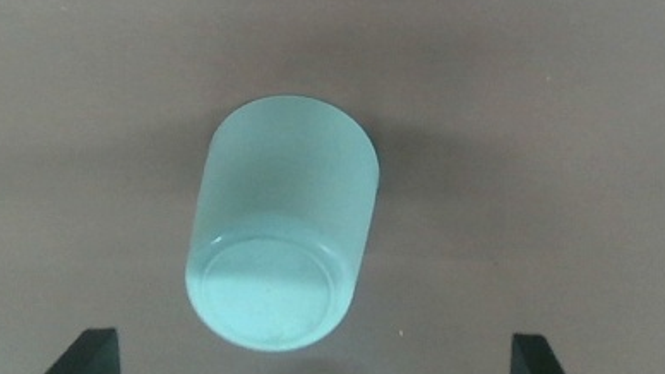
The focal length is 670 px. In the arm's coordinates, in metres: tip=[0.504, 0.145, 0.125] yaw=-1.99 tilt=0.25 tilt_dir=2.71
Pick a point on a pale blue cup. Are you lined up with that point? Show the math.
Pale blue cup: pixel (287, 194)
Going straight down, the gripper lands at: (331, 226)
Offset right in the image: about -0.014 m
Offset up in the image: about 0.008 m
Image right, in the arm's axes = (cos(yaw), sin(yaw)) = (cos(-1.99), sin(-1.99)) = (-0.407, -0.913)
Image up, in the arm's axes = (-sin(yaw), cos(yaw)) = (0.913, -0.407)
Move = offset right * image right + offset up * image up = -0.014 * (-0.407, -0.913) + 0.008 * (0.913, -0.407) = (0.013, 0.010) m
Goal = tip + move = (0.504, 0.145) + (0.013, 0.010) = (0.517, 0.155) m
Length of the move = sqrt(0.013^2 + 0.010^2) = 0.016 m
Lined up (within 0.02 m)? 0.016 < 0.02, so yes
